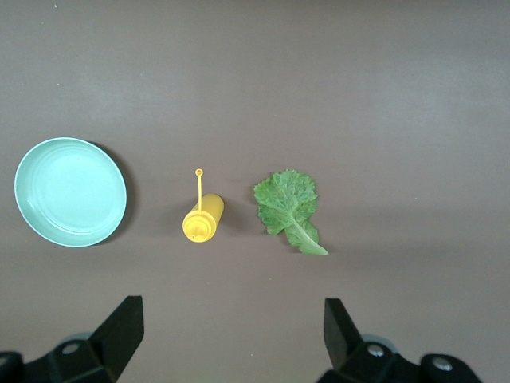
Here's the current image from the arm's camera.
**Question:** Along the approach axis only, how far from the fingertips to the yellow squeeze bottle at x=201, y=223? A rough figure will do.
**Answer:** Roughly 0.26 metres

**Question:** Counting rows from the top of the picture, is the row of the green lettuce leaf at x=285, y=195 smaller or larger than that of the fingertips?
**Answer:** Smaller

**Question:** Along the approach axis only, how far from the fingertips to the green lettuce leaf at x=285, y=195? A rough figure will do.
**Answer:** Roughly 0.39 metres

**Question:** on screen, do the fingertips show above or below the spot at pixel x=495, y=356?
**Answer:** Above

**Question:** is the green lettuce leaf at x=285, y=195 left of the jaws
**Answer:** No

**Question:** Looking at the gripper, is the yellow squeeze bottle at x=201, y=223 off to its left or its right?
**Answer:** Left

